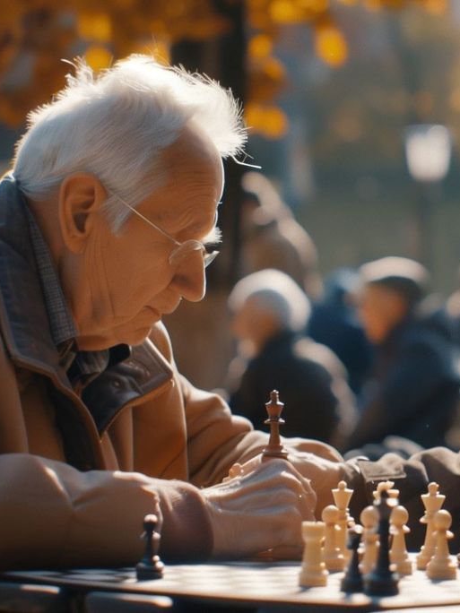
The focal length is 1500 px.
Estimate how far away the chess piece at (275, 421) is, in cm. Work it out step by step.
Edges: (274, 390), (274, 458)
Real size ≈ 18.6 cm
Size in pixels = 458 - 390 = 68 px
Distance from the camera = focal length * real size / size in pixels = 1500 * 18.6 / 68 = 410.3 cm
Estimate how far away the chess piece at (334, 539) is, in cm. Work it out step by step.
Edges: (329, 505), (335, 572)
Real size ≈ 16.4 cm
Size in pixels = sqrt((335 - 329)^2 + (572 - 505)^2) = 67 px
Distance from the camera = focal length * real size / size in pixels = 1500 * 16.4 / 67 = 367.2 cm
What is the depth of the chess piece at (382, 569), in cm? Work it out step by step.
Edges: (382, 493), (382, 597)
Real size ≈ 20.9 cm
Size in pixels = 597 - 493 = 104 px
Distance from the camera = focal length * real size / size in pixels = 1500 * 20.9 / 104 = 301.4 cm
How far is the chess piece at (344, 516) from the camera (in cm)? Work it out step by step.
Edges: (338, 484), (349, 555)
Real size ≈ 18.5 cm
Size in pixels = sqrt((349 - 338)^2 + (555 - 484)^2) = 72 px
Distance from the camera = focal length * real size / size in pixels = 1500 * 18.5 / 72 = 385.4 cm
